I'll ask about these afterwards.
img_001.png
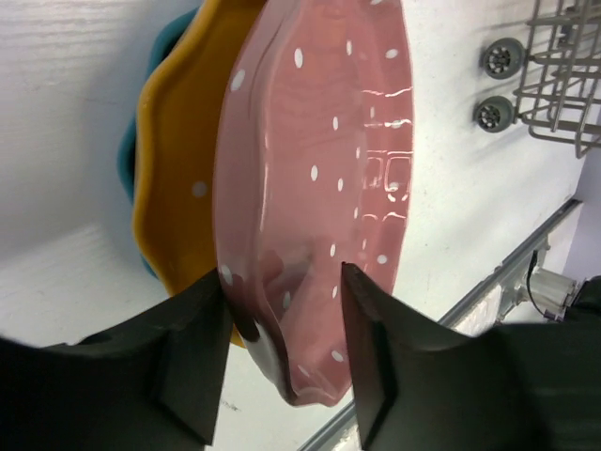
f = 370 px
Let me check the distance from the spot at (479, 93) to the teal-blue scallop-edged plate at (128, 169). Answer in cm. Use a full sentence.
Taking depth into account, the spot at (479, 93) and the teal-blue scallop-edged plate at (128, 169) are 33.6 centimeters apart.
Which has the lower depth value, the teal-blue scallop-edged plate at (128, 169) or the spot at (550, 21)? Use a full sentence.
Of the teal-blue scallop-edged plate at (128, 169) and the spot at (550, 21), the one in front from the camera's view is the teal-blue scallop-edged plate at (128, 169).
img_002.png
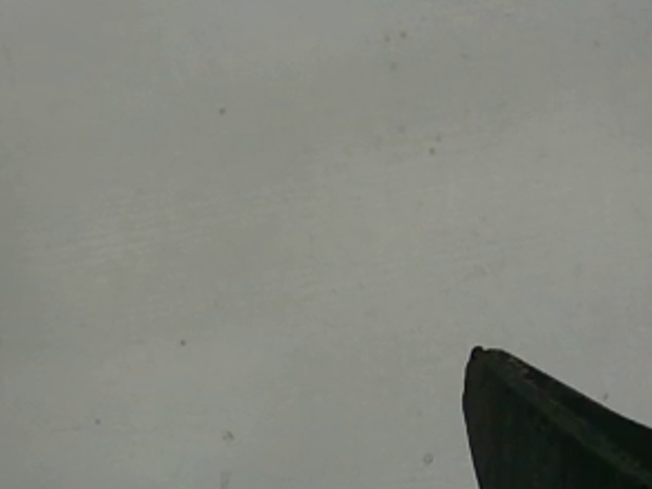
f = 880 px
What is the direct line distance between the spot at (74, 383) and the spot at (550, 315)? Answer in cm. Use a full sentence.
The distance from the spot at (74, 383) to the spot at (550, 315) is 22.1 centimeters.
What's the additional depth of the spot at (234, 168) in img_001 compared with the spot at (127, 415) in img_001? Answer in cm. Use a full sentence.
Taking the spot at (127, 415) in img_001 as the reference, the spot at (234, 168) in img_001 is farther away by 3.8 centimeters.
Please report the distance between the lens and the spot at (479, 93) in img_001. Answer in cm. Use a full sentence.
The z-distance from the camera to the spot at (479, 93) in img_001 is 35.9 centimeters.
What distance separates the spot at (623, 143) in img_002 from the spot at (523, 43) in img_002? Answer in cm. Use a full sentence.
A string stretched from the spot at (623, 143) in img_002 to the spot at (523, 43) in img_002 would measure 6.6 centimeters.
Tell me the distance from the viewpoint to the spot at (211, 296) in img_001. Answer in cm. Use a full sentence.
The camera sees the spot at (211, 296) in img_001 at a depth of 10.8 centimeters.
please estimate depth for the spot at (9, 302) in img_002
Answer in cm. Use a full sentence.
Seen from the camera, the spot at (9, 302) in img_002 lies at a depth of 39.8 centimeters.
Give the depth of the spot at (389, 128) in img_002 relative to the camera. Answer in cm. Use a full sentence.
The distance from the camera to the spot at (389, 128) in img_002 is 41.7 centimeters.
